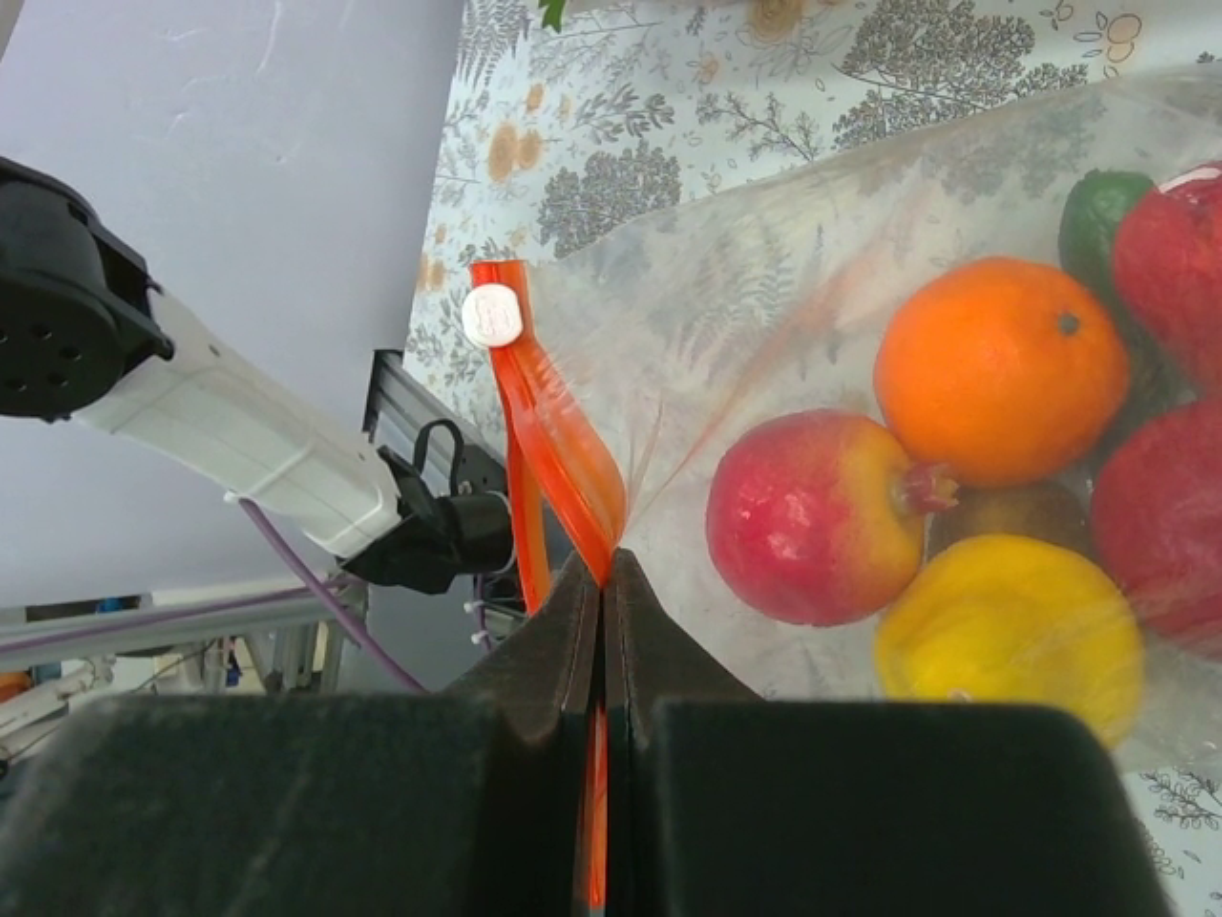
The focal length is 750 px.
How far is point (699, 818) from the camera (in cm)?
3.1
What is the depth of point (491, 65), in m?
0.62
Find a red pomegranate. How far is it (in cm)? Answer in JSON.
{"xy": [818, 516], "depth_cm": 24.3}
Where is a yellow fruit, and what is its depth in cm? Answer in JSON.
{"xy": [1009, 640], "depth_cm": 21.4}
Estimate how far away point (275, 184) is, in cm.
67.4
